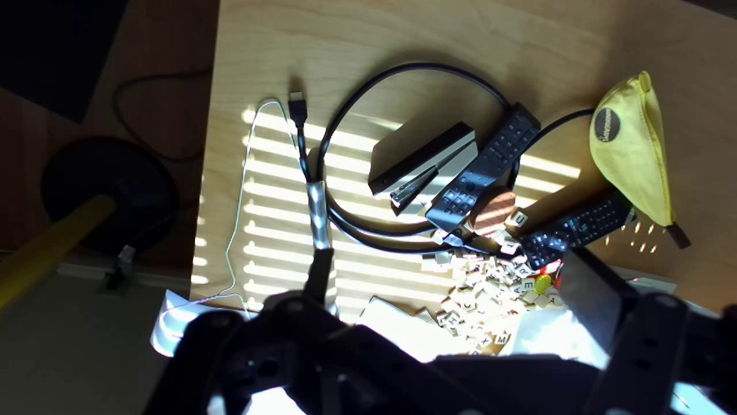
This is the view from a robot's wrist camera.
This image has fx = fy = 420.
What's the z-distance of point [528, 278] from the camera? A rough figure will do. Approximately 62 cm.
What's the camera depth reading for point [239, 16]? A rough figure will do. Approximately 44 cm.
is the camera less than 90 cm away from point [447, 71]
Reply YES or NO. YES.
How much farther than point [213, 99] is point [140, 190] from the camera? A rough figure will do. Approximately 74 cm.
